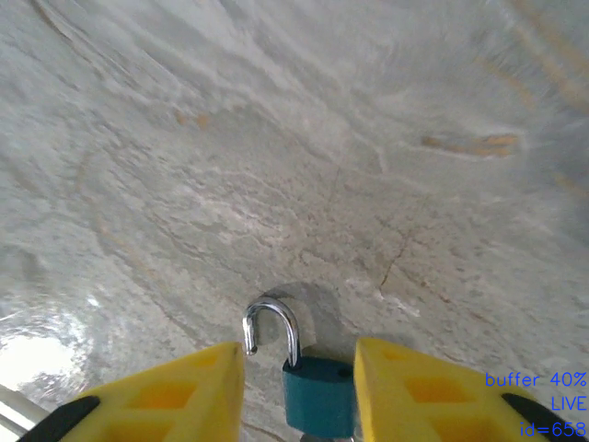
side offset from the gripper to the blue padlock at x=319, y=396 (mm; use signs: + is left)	-7
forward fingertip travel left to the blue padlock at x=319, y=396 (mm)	12
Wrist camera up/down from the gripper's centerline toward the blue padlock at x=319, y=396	down
